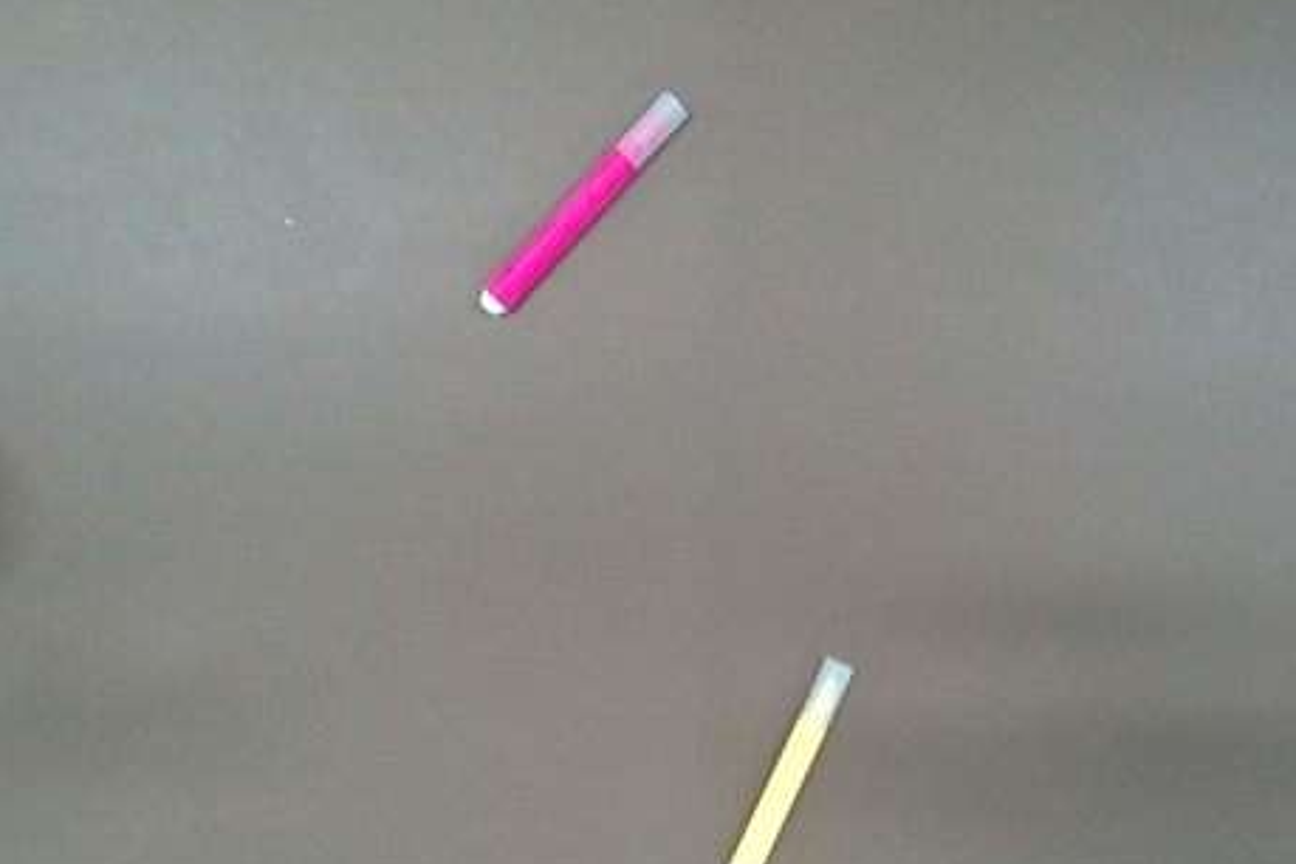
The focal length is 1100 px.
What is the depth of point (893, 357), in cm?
54.1
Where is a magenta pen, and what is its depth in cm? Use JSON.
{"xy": [664, 114], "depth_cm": 52.0}
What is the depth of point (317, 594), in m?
0.562
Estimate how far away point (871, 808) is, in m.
0.575
